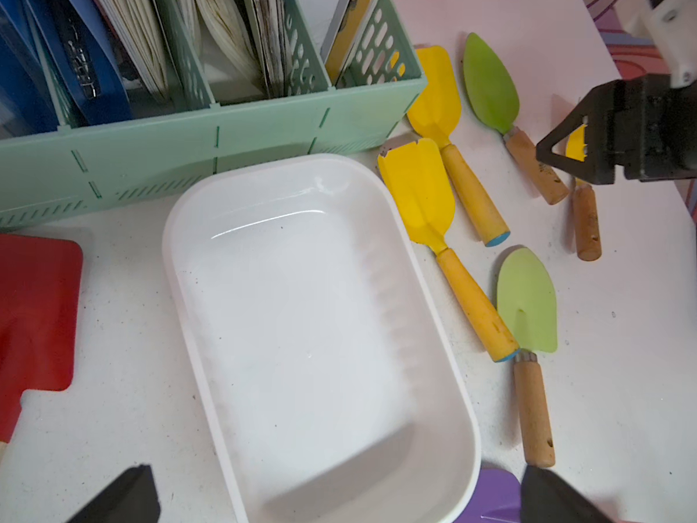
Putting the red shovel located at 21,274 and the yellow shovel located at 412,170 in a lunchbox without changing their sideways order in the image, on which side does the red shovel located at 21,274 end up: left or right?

Left.

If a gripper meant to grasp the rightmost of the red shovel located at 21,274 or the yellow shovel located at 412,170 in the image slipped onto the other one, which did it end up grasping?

The red shovel.

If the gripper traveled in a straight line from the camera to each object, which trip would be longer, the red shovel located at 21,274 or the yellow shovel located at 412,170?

The yellow shovel.

